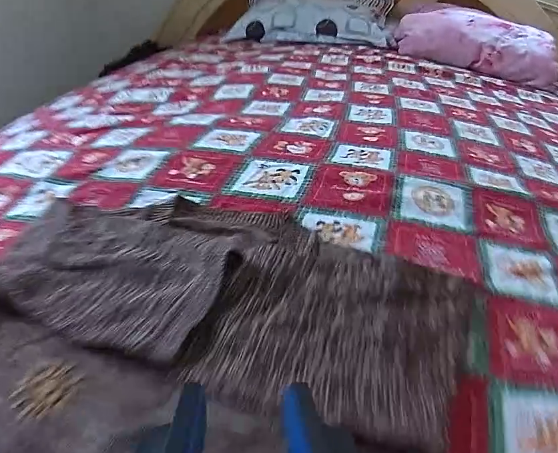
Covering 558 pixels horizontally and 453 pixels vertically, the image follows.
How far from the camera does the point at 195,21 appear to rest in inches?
67.98

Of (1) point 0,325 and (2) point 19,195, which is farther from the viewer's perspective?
(2) point 19,195

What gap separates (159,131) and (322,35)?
3.114ft

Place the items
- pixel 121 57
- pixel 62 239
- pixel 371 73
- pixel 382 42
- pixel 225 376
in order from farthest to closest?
pixel 121 57 > pixel 382 42 > pixel 371 73 > pixel 62 239 > pixel 225 376

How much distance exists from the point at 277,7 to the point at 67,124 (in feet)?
3.297

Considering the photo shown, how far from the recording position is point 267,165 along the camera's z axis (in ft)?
1.652

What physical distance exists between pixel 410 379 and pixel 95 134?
63.5 cm

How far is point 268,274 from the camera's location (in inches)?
12.68

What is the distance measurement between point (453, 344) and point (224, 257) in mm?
196

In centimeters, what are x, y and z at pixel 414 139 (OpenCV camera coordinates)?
(20.7, -13.7, 59.4)

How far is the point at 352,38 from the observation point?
130.3 cm

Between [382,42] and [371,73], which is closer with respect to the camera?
[371,73]

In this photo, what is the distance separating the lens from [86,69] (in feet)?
6.256

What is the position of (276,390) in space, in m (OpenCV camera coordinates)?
(0.000, 0.097, 0.230)

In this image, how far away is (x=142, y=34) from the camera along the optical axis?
1.828 meters

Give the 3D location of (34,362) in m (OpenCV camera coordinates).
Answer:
(-0.180, 0.096, 0.252)

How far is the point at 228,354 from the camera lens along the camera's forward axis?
0.846 feet

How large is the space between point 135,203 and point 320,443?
40.4 centimetres

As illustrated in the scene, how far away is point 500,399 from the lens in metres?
0.220

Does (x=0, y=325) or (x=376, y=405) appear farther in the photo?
(x=0, y=325)

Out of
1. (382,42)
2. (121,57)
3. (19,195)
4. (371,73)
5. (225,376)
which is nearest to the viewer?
(225,376)

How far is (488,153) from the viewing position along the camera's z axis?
0.572 metres

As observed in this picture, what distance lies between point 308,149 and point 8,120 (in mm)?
1580
